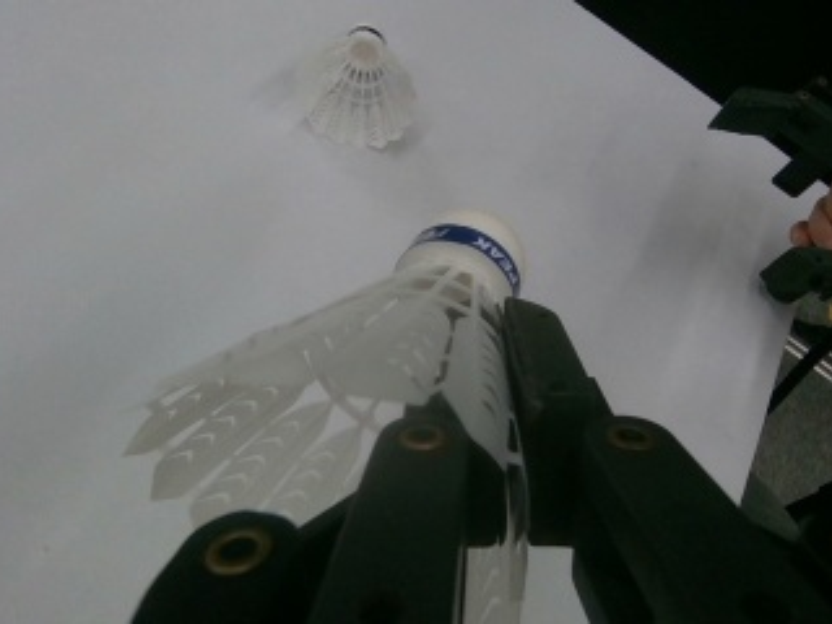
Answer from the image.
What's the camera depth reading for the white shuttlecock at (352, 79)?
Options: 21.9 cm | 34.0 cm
34.0 cm

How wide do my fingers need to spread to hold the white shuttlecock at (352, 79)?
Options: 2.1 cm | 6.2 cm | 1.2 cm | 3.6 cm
6.2 cm

